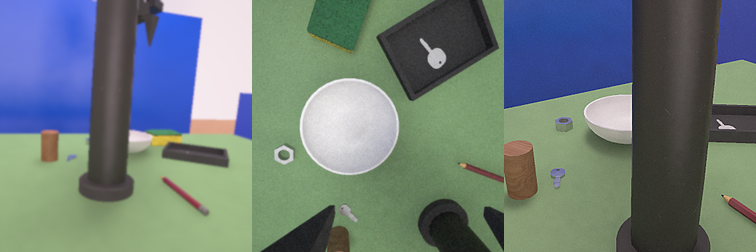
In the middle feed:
Before approaching the sponge seen at (341, 8), how far must I move horizontally and vertically to be lined up? -> left by 6.2cm, then up by 14.8cm
Depth to the bowl seen at (349, 126), please. -> approx. 34.6cm
With depth held fixed, what translation aligns the gripper with the cylinder seen at (338, 249)? -> left by 7.6cm, then down by 17.7cm
